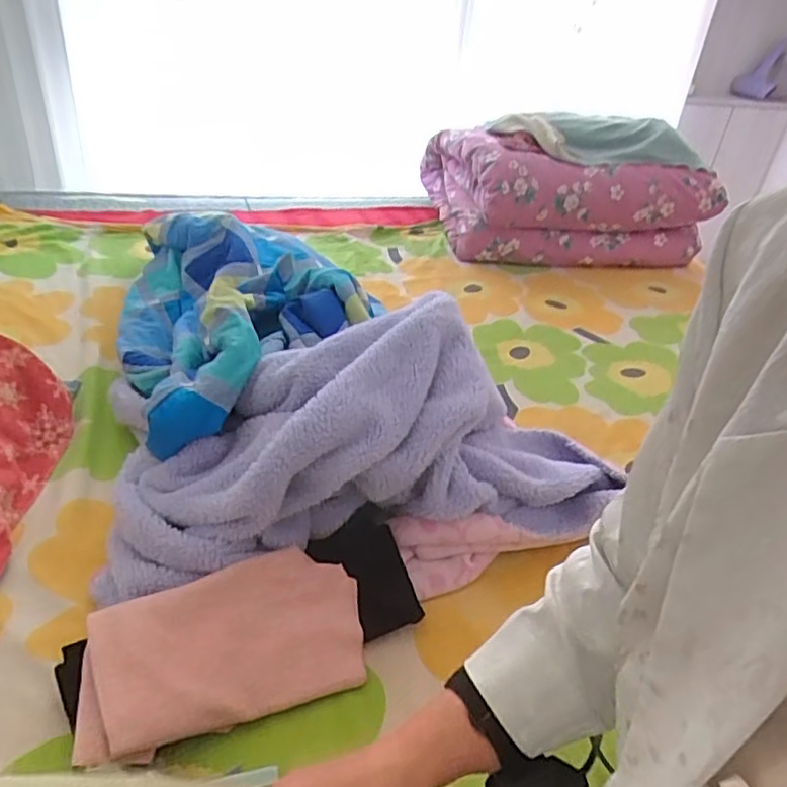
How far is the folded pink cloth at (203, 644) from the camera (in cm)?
60.7
